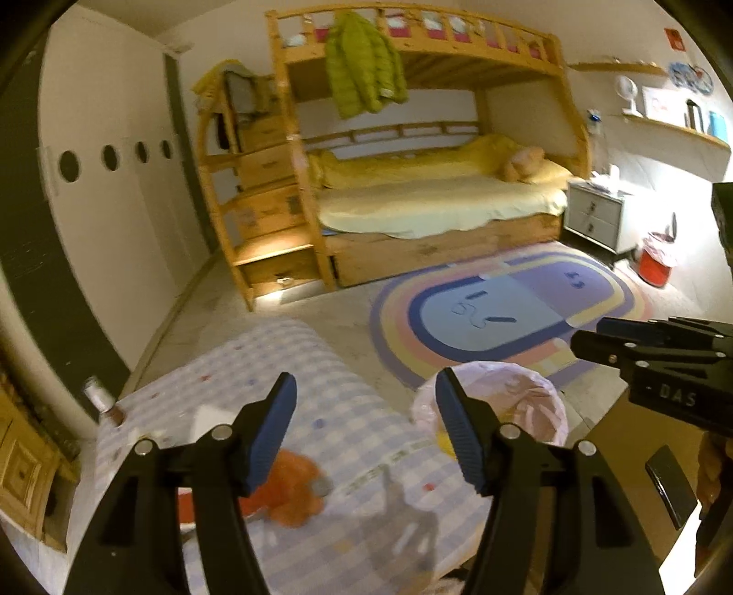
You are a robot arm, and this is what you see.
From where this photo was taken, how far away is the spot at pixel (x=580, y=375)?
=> roughly 718 mm
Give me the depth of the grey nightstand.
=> roughly 1166 mm
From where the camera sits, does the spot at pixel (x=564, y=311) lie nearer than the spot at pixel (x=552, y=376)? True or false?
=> false
